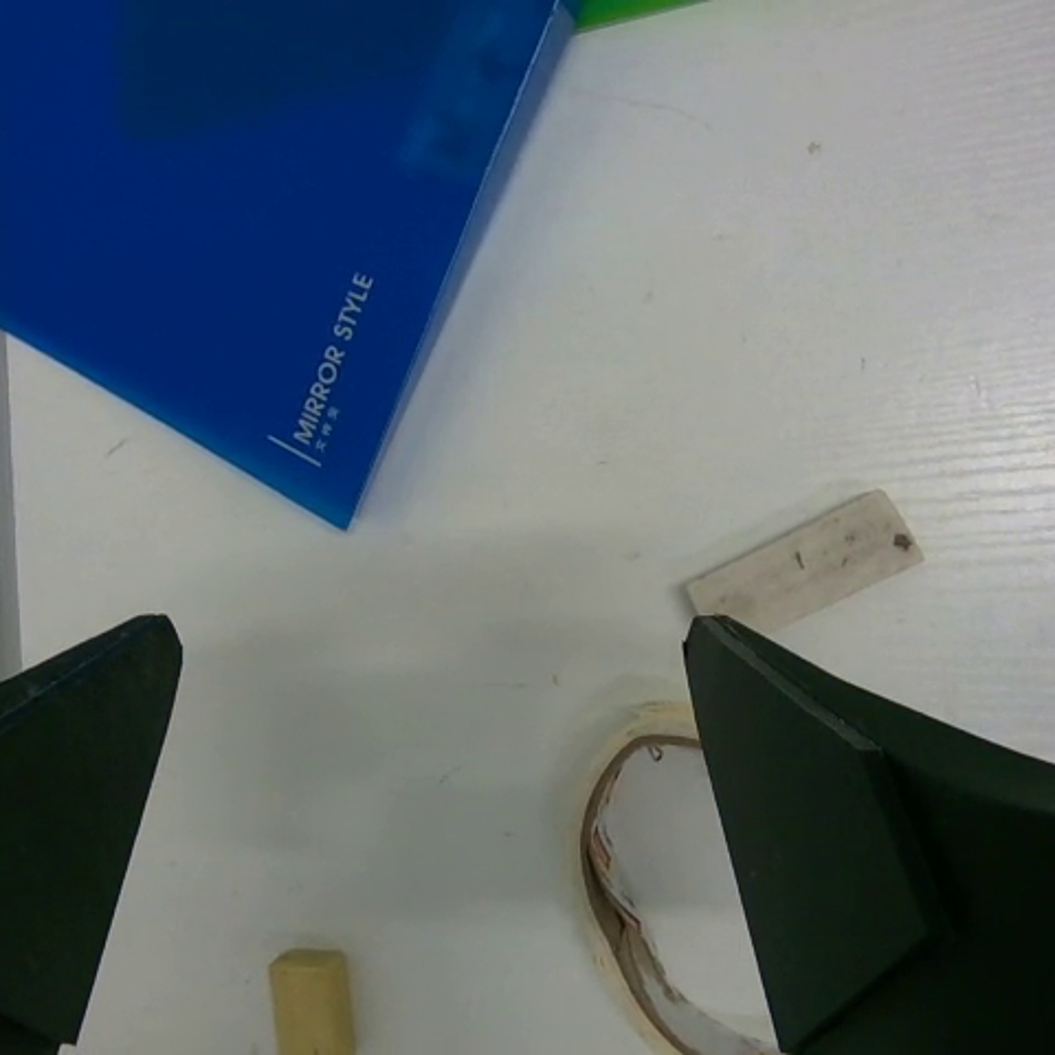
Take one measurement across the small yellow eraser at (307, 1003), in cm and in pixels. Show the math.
Real span: about 2.4 cm
Edges: (273, 1007), (349, 999)
Span in the image = sqrt((349 - 273)^2 + (1007 - 999)^2) = 76 px
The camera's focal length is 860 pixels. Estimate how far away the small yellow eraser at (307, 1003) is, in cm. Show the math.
Depth = focal length * real span / span in the image = 860 * 2.4 / 76 = 27.2 cm
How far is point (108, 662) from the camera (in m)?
0.122
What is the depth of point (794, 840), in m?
0.103
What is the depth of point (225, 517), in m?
0.284
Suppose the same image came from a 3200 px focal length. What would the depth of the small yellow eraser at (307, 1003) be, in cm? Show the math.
Depth = focal length * real span / span in the image = 3200 * 2.4 / 76 = 101.1 cm
